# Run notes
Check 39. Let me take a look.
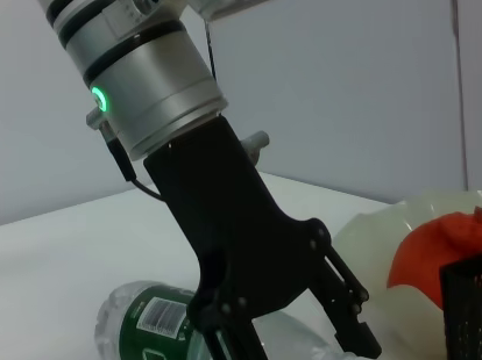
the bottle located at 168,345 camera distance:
38 cm.
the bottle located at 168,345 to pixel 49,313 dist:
20 cm.
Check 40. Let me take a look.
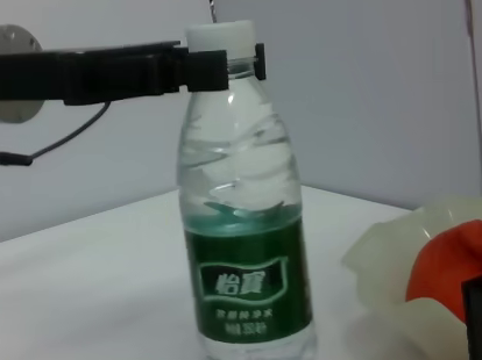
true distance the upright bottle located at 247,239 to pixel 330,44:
44 cm.
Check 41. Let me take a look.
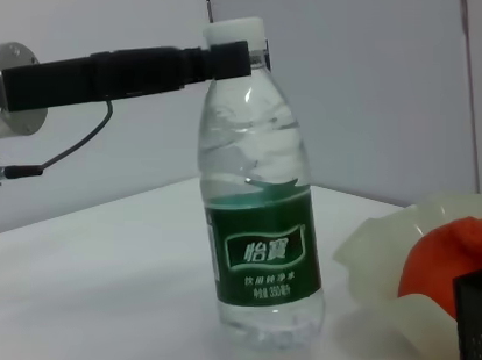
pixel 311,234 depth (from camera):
39 cm.
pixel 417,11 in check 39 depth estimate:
62 cm.
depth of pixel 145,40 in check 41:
87 cm.
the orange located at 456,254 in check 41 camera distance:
42 cm.
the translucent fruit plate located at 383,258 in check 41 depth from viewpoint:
47 cm.
